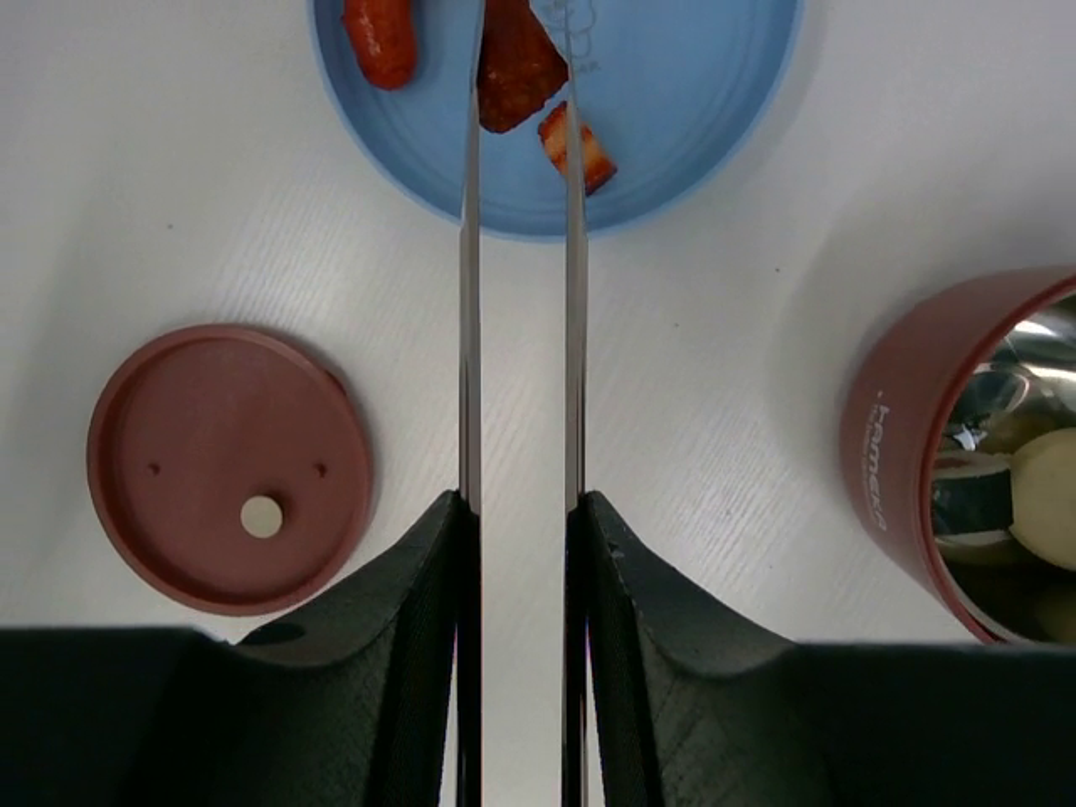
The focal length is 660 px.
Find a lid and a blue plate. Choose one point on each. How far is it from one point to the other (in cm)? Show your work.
Lid: at (229, 461), depth ~ 32.6 cm
Blue plate: at (678, 76), depth ~ 28.3 cm
Difference in the image plane ~ 27.4 cm
Depth difference = 32.6 - 28.3 = 4.3 cm
Total distance = sqrt(difference in the image plane**2 + depth difference**2) = sqrt(27.4**2 + 4.3**2) = 27.7 cm
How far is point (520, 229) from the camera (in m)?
0.29
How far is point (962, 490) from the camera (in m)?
0.26
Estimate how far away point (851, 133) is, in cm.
28.6
